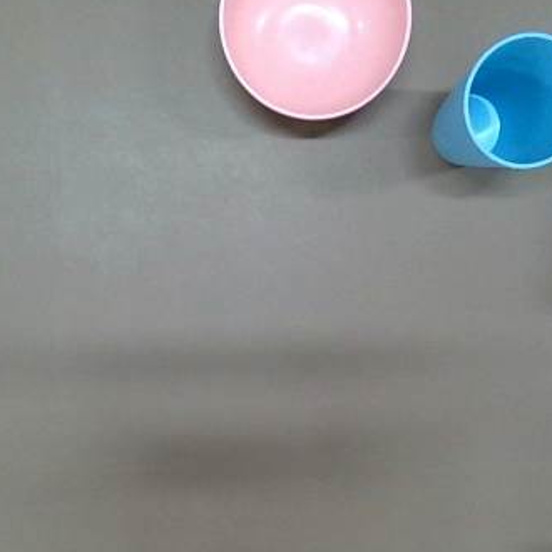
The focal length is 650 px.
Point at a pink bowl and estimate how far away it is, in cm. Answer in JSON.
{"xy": [313, 29], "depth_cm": 49.3}
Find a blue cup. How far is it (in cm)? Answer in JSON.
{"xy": [521, 104], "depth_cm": 48.0}
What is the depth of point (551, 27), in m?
0.51
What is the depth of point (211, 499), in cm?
56.8
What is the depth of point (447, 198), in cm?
52.8
